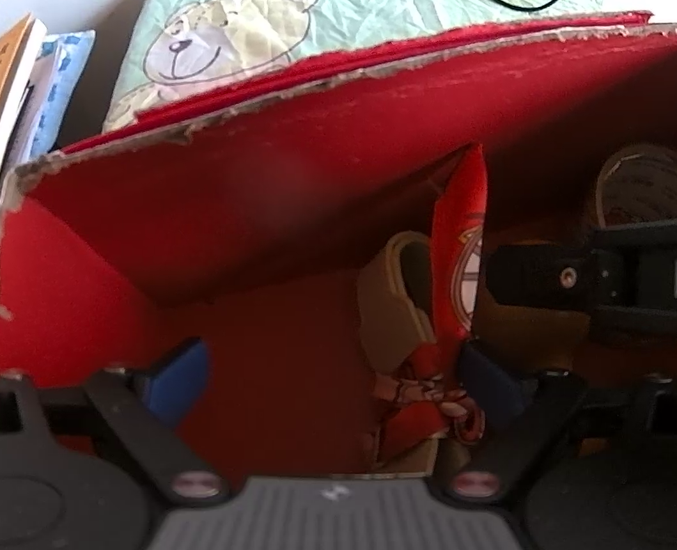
3D distance between the surface at (284, 175) and the surface at (181, 243) = 6 cm
3D distance between the surface at (64, 159) and the surface at (48, 118) = 32 cm
3D distance between the surface at (201, 267) and the surface at (5, 335) = 11 cm
the surface at (208, 234) depth from viewpoint = 19 cm
the surface at (48, 118) depth = 37 cm
foreground pick, the surface at (201, 267) vs the surface at (284, 175) = the surface at (284, 175)
closest between the surface at (181, 243) and the surface at (64, 159) = the surface at (64, 159)
